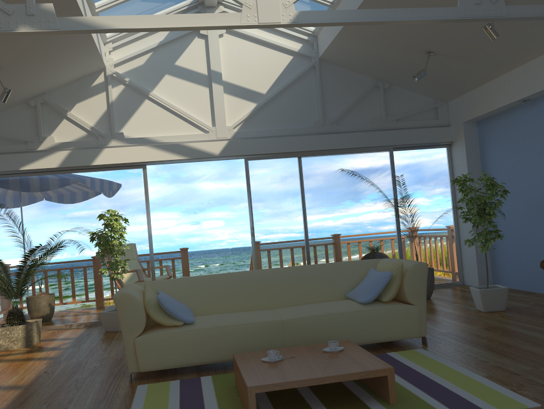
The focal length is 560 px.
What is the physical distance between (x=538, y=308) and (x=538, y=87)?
7.56 feet

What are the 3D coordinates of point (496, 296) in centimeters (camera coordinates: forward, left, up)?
(548, -221, -91)

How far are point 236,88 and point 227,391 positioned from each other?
15.6 feet

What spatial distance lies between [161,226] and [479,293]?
934 cm

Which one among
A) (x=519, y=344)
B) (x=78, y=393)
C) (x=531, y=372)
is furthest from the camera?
(x=519, y=344)

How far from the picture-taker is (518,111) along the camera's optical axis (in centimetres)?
658

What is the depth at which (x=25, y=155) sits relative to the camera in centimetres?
682

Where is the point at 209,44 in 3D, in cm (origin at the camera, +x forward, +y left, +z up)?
(731, 82, 209)

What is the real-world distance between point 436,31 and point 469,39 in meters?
0.35

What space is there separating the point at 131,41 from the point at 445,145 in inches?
176

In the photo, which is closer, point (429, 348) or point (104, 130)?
point (429, 348)

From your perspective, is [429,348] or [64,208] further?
[64,208]

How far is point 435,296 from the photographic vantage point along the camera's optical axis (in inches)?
271

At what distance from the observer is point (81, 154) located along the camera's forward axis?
6.93m

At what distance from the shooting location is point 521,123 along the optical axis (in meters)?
6.54

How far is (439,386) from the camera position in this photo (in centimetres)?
321

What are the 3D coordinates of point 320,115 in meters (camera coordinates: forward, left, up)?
(7.53, -0.65, 1.20)

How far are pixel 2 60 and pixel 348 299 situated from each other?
13.5ft

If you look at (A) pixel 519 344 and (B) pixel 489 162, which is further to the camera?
(B) pixel 489 162

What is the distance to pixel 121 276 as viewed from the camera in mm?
6298

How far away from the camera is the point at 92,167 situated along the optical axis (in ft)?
22.9

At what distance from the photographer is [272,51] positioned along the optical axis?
7.51 m

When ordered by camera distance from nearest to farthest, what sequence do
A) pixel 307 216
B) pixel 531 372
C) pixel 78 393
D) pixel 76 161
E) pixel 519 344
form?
1. pixel 531 372
2. pixel 78 393
3. pixel 519 344
4. pixel 76 161
5. pixel 307 216
